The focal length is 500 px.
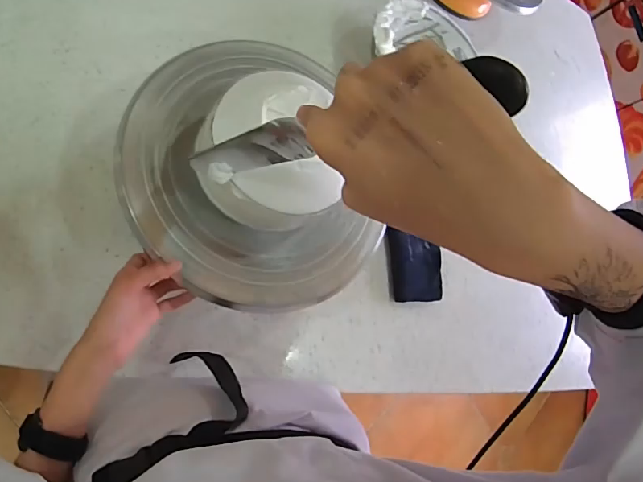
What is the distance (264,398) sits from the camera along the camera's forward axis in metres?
0.434

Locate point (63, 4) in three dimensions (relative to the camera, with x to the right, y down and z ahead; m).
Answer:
(-0.357, -0.355, 0.588)

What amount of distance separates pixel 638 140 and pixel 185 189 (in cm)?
227.2

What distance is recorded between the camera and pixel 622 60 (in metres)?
2.050

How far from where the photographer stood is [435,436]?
1.587 metres

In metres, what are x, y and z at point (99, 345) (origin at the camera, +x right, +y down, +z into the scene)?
(-0.183, 0.087, 0.375)

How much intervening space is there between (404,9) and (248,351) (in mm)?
579

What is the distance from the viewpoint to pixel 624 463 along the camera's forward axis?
0.186 meters

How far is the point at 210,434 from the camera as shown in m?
0.382

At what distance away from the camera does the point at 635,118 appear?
198.1 cm

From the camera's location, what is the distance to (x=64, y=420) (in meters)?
0.342

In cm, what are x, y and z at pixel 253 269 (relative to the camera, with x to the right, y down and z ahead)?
(-6.9, 2.9, 49.8)

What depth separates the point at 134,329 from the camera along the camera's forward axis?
422mm

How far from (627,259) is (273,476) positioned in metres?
0.228

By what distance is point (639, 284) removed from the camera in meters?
0.216
